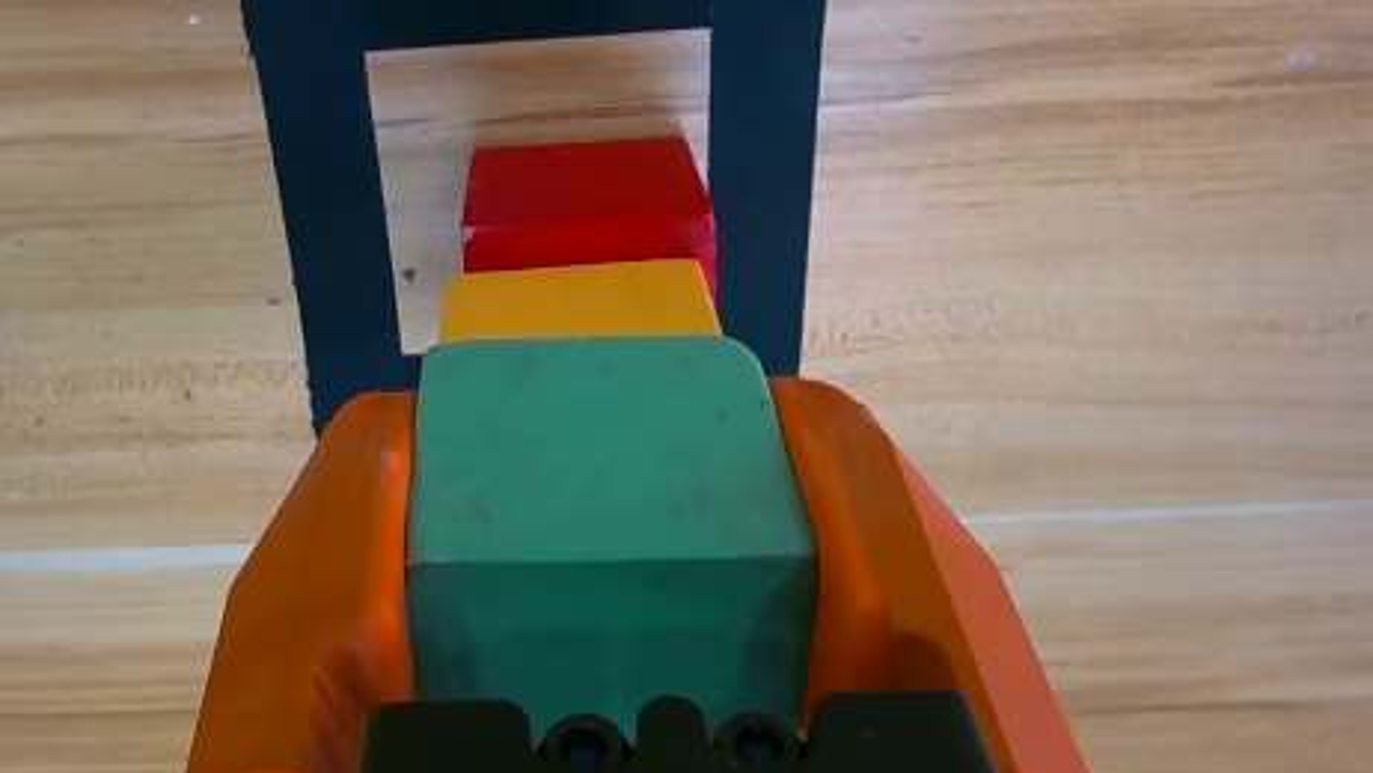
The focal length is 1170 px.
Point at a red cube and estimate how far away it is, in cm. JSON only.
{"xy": [583, 203], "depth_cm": 19.2}
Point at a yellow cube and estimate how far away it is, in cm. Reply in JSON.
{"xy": [578, 298], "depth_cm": 16.7}
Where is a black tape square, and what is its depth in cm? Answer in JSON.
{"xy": [319, 179], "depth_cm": 22.3}
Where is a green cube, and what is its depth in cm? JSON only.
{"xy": [610, 489], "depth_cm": 11.7}
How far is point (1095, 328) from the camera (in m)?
0.236
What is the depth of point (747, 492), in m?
0.116
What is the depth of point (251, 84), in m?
0.214
